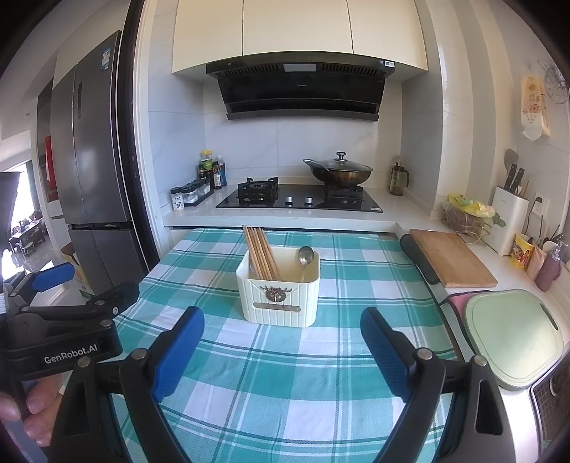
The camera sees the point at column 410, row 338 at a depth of 38.8 cm.
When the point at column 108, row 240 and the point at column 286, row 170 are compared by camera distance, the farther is the point at column 286, row 170.
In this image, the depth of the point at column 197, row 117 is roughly 110.8 cm.
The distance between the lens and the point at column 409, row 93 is 85.7 cm.
